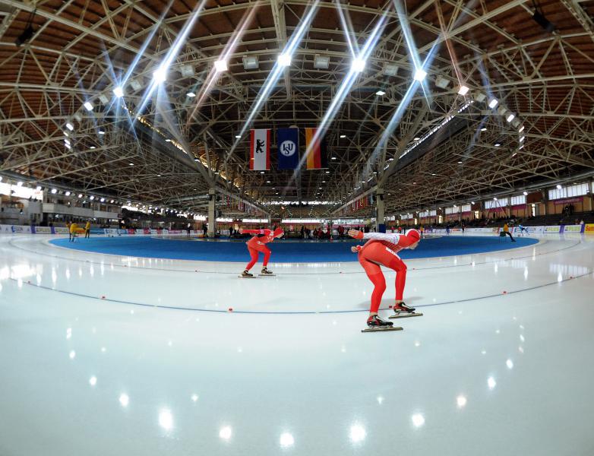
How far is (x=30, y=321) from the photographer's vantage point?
144 inches

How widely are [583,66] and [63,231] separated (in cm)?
5572

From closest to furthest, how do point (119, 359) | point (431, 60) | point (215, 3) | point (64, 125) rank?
point (119, 359) < point (215, 3) < point (431, 60) < point (64, 125)

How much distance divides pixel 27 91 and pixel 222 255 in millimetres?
15647

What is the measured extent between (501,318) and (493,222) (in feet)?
197

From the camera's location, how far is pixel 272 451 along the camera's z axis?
1.48 m

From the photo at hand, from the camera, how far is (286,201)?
69250mm

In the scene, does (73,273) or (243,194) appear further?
(243,194)

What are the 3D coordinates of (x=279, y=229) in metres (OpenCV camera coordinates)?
(-0.45, 0.03, 7.57)

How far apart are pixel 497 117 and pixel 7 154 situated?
4525cm

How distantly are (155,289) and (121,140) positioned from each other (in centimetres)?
2585

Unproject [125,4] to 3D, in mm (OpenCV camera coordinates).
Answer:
(-6170, -8057, 10820)

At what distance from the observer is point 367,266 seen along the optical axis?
3.91m

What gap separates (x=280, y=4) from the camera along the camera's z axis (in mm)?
10688

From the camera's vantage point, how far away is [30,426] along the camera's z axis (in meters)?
1.67

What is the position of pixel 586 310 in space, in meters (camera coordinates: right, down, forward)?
(3.90, 1.11, 4.05)

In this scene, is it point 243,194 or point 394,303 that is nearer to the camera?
point 394,303

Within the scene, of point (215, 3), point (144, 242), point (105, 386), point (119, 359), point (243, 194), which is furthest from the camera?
point (243, 194)

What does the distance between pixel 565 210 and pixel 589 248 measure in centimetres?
3753

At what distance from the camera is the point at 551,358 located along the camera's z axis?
8.46 ft

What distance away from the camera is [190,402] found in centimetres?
194

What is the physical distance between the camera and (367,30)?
42.6ft

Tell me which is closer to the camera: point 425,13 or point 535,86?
point 425,13
